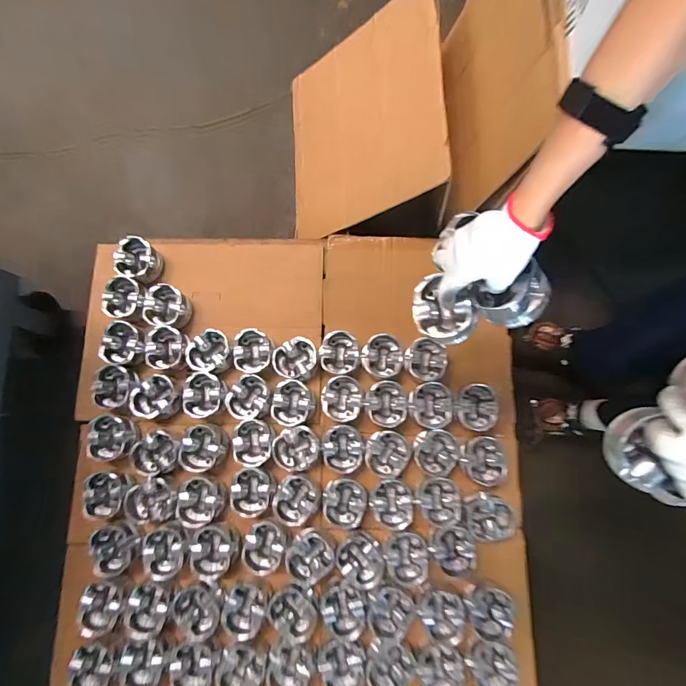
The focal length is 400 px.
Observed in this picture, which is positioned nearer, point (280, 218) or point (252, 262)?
point (252, 262)

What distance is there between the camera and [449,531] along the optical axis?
2.386ft

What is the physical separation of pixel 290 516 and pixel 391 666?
31.4 centimetres

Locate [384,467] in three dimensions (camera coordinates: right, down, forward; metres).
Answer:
(0.079, 0.236, 0.747)

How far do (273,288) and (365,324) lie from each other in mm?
209

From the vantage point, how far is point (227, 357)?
0.789 m

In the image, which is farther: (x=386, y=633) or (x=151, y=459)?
(x=151, y=459)

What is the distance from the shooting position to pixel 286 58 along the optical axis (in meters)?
1.733

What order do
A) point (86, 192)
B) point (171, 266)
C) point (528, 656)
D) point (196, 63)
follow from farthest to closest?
1. point (196, 63)
2. point (86, 192)
3. point (171, 266)
4. point (528, 656)

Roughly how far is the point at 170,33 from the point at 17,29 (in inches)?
21.02

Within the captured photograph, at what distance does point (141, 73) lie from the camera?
1742 millimetres

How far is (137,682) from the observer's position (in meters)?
0.663

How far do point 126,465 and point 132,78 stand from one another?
1764 mm

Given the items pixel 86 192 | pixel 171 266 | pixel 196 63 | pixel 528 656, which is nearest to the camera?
pixel 528 656

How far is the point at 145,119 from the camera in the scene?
72.71 inches

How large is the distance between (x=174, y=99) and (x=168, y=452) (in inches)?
70.19

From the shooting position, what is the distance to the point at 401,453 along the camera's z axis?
74.2 centimetres

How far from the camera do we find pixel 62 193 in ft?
3.206

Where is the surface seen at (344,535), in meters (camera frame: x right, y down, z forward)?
(0.002, 0.360, 0.738)

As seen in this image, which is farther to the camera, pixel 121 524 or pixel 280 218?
pixel 280 218

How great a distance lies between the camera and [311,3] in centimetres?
151.1

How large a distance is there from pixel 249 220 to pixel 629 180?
94.1 cm

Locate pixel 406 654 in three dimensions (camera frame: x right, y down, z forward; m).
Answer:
(0.111, 0.544, 0.689)
